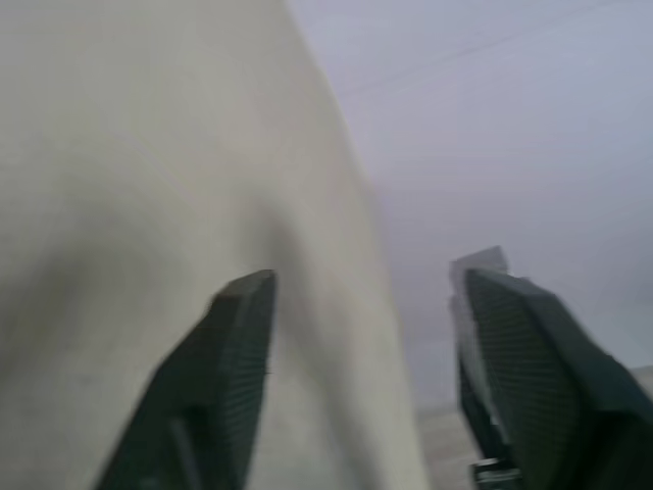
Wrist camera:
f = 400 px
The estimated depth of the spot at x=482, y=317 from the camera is 9.3 centimetres.
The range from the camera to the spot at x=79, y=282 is 10.1 centimetres.
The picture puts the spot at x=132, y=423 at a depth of 6.2 centimetres.
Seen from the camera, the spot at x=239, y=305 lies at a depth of 7.9 centimetres.
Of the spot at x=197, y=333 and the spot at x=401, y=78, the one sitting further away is the spot at x=401, y=78.
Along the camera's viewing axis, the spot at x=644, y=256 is 88.3 centimetres out.
